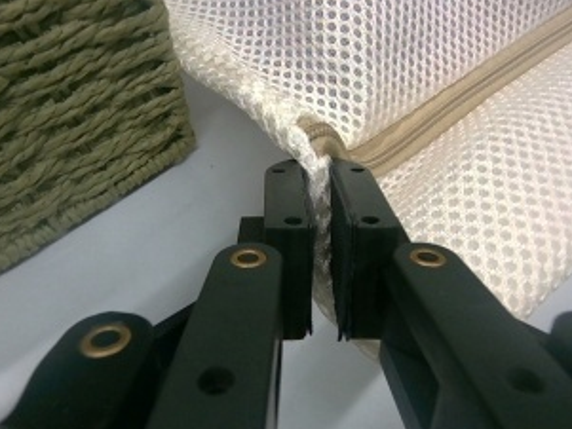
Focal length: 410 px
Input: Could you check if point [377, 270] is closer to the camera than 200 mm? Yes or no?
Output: yes
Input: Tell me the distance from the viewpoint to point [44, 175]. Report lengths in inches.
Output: Depth: 4.9 in.
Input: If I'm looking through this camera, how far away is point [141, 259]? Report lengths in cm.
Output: It's 14.4 cm away.
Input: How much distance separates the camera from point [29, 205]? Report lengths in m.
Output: 0.128 m, roughly.
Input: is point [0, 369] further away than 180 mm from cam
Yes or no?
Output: no
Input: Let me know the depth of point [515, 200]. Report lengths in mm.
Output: Point [515, 200] sits about 128 mm away.
